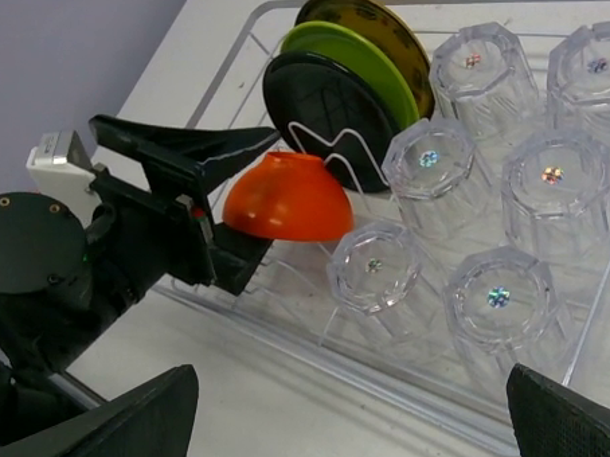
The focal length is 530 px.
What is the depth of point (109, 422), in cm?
10.0
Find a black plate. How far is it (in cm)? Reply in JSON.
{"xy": [308, 90], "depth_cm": 43.6}
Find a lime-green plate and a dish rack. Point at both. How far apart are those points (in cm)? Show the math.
Lime-green plate: at (325, 38), depth ≈ 41.1 cm
Dish rack: at (286, 309), depth ≈ 50.8 cm
Offset across the image ≈ 21.9 cm
Depth offset = 50.8 − 41.1 = 9.7 cm
Total distance = √(offset across the image² + depth offset²) = √(21.9² + 9.7²) = 24.0 cm
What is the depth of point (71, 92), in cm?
76.5
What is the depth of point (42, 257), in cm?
25.1
